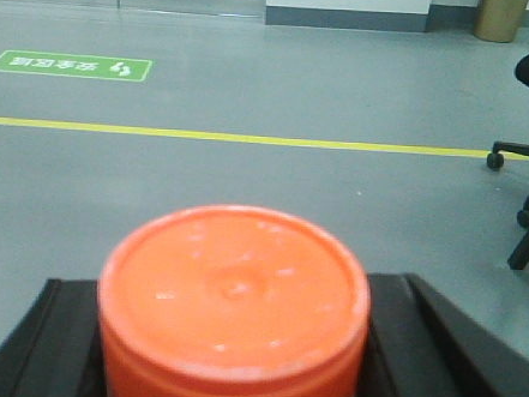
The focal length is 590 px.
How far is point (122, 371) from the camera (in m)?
0.085
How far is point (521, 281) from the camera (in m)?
1.679
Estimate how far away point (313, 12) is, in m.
3.563
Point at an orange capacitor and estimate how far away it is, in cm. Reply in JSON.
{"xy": [234, 307], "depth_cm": 8.9}
